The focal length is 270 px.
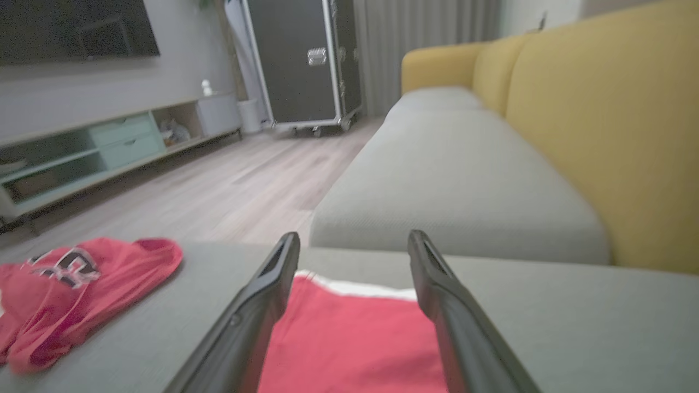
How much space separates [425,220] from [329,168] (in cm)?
138.5

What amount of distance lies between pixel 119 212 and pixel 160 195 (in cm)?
24.5

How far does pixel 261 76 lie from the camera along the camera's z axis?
95.89 inches

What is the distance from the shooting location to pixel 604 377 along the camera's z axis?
0.193 meters

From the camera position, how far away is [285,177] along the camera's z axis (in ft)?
5.817

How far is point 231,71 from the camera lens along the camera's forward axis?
9.925 ft

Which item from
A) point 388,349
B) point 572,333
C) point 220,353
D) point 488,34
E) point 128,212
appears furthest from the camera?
point 488,34

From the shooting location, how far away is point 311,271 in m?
0.346

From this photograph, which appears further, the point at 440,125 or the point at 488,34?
the point at 488,34

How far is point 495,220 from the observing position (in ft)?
1.539

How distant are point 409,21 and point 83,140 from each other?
3095mm

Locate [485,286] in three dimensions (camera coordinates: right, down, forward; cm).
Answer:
(14.8, 7.4, 29.4)

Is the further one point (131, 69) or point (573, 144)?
point (131, 69)

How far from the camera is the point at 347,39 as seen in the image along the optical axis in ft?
8.319

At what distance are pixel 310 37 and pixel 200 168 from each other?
1399mm

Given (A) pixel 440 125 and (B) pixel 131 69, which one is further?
(B) pixel 131 69

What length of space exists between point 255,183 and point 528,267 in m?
1.641

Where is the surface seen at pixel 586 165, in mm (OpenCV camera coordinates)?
(508, -115, 562)

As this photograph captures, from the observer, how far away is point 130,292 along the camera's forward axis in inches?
12.21

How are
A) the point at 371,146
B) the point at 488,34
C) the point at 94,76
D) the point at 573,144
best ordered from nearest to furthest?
the point at 573,144
the point at 371,146
the point at 94,76
the point at 488,34

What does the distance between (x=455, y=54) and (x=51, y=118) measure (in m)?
2.923

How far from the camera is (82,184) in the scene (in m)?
1.617

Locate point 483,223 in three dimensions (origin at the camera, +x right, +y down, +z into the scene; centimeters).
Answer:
(23.4, 0.9, 47.1)
